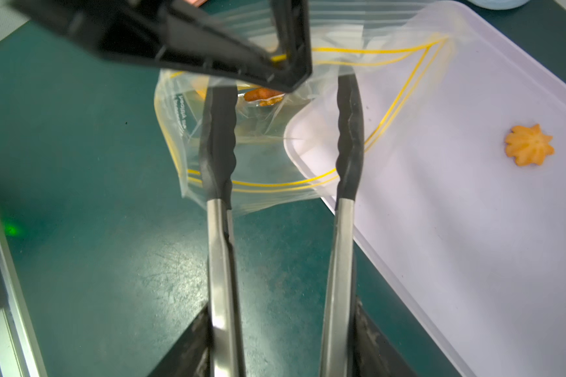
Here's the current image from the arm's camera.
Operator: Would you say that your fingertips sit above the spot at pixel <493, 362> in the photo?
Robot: yes
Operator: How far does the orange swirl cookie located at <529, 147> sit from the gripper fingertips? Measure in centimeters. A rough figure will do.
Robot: about 30 cm
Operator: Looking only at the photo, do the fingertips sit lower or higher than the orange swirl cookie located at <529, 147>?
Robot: lower
